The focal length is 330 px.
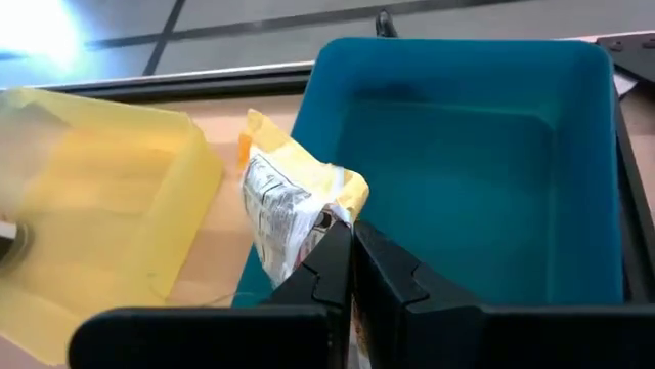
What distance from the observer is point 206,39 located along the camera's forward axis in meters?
1.66

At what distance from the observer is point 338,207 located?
10.8 centimetres

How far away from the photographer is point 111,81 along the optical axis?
15.35 inches

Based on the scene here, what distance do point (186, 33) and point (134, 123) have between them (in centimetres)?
165.8

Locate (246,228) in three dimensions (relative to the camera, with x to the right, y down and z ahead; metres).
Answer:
(-0.068, 0.038, 0.285)

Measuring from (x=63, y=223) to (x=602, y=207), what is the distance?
44.4cm

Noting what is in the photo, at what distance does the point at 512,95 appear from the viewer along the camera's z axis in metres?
0.26

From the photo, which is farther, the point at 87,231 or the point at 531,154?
the point at 87,231

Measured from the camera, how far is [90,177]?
353mm

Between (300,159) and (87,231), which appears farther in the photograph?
(87,231)

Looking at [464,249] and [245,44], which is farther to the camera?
[245,44]

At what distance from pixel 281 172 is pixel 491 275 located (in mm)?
175

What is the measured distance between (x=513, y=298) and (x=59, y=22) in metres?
2.73

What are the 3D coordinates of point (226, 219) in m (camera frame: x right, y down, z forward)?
(-0.087, 0.032, 0.292)

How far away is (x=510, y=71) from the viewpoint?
0.24 meters

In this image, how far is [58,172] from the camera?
36.7cm

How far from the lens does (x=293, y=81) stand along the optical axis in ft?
1.04

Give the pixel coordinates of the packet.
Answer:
(325, 228)
